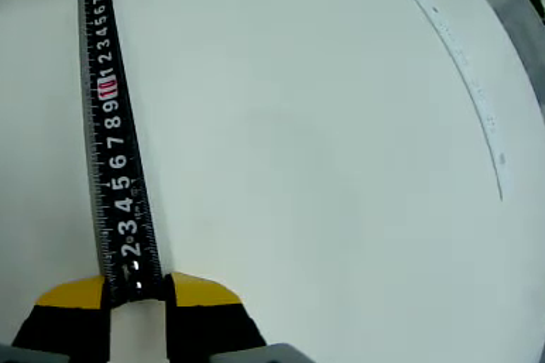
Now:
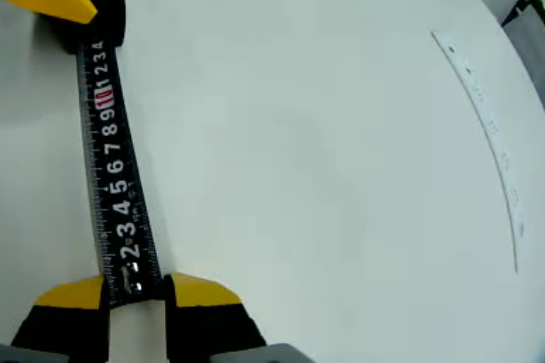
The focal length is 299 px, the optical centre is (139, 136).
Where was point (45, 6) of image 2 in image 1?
out of view
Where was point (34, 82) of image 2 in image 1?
out of view
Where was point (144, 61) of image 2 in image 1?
out of view
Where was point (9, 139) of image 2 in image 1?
[18, 19]
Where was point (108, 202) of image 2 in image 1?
moved
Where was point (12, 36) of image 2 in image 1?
out of view
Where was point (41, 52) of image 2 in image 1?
out of view
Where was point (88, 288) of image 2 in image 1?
on the gripper
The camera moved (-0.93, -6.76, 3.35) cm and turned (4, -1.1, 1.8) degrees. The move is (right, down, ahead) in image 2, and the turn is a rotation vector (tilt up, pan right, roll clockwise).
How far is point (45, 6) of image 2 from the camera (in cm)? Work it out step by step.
Same point in image 1: out of view, so can't triangulate
Estimated depth ≈ 13.4 cm
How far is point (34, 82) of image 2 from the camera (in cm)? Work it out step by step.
Same point in image 1: out of view, so can't triangulate
Estimated depth ≈ 17.6 cm
